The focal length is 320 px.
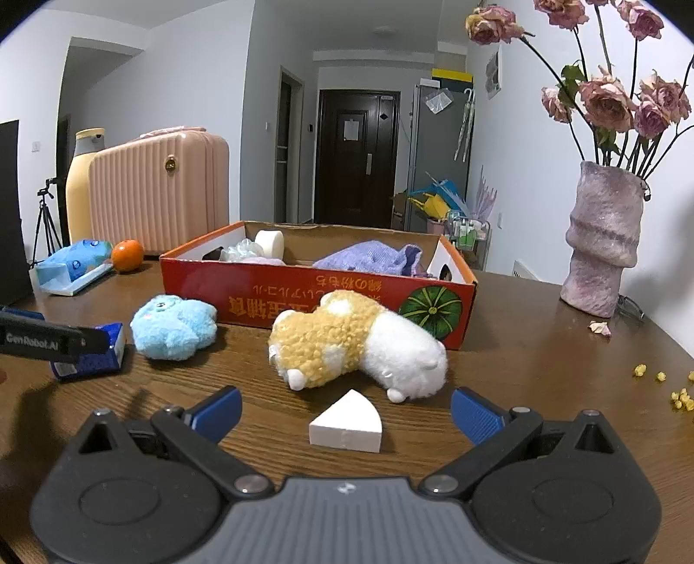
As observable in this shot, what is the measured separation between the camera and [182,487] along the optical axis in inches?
1.96

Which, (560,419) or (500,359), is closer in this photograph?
(560,419)

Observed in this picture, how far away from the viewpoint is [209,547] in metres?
0.04

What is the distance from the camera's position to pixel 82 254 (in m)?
0.40

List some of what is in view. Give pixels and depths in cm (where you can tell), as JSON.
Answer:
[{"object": "white wedge", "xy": [347, 423], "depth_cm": 19.0}, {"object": "dog", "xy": [356, 347], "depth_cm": 24.3}, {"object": "purple cloth", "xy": [369, 258], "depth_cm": 34.1}, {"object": "box", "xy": [317, 300]}]

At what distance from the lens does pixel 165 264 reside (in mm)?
311

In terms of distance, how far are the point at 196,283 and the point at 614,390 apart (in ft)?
1.50

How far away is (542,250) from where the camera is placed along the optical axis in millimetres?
1090

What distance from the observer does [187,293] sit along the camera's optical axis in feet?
1.06

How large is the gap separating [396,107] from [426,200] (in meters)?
2.37

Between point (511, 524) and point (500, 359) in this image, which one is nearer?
point (511, 524)

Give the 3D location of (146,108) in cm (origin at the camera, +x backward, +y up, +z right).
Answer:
(-234.0, 211.4, -207.7)

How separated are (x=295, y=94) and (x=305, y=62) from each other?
534 millimetres

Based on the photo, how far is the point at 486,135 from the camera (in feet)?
6.54

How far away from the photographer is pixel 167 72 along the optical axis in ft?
7.08

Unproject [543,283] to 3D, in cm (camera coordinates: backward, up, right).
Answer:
(-54.6, 5.7, 38.1)

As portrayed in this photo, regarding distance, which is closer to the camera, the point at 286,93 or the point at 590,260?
the point at 590,260

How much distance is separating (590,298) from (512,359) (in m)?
0.26
